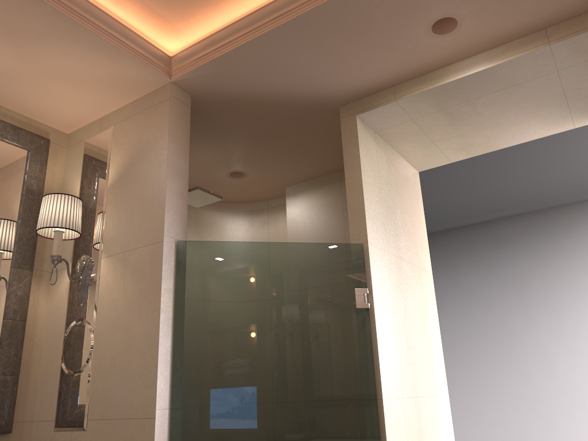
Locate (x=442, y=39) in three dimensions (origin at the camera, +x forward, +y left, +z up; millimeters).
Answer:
(2014, -587, 717)

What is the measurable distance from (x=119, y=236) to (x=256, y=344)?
3.53 meters

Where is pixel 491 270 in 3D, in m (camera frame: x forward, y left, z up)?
(4.53, -1.76, -0.45)

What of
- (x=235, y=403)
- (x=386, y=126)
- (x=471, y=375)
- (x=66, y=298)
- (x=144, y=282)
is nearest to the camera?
(x=144, y=282)

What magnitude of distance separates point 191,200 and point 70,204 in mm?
751

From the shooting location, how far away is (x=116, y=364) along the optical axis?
1.94m

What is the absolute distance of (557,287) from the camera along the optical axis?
4203mm

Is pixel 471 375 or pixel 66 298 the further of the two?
pixel 471 375

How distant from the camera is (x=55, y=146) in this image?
2.51 metres

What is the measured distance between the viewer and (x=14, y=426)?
81.4 inches

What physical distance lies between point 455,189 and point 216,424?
123 inches

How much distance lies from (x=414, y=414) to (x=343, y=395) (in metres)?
3.15

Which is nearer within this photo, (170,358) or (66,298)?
(170,358)

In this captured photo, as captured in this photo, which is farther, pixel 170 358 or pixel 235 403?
pixel 235 403

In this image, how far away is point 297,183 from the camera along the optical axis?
10.8ft

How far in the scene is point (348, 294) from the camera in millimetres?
5696

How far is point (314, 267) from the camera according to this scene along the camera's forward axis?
19.1ft

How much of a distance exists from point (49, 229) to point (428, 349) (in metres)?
1.84

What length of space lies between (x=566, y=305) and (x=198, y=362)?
11.1 feet

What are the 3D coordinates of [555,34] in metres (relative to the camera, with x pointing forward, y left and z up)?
(1.95, -1.00, 0.71)

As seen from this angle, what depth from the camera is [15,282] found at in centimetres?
216

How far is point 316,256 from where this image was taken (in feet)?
19.2

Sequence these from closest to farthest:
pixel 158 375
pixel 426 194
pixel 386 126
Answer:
pixel 158 375 → pixel 386 126 → pixel 426 194
